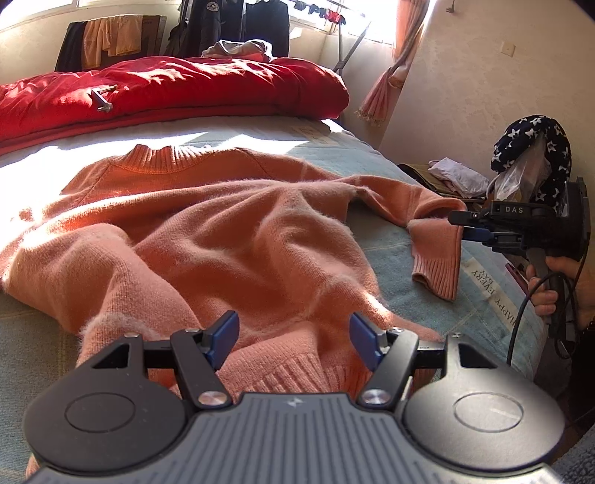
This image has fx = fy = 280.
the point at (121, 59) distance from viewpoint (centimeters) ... 104
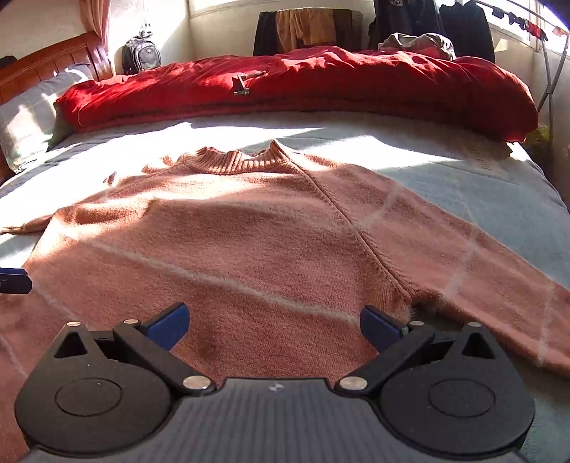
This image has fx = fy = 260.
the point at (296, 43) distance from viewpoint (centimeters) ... 126
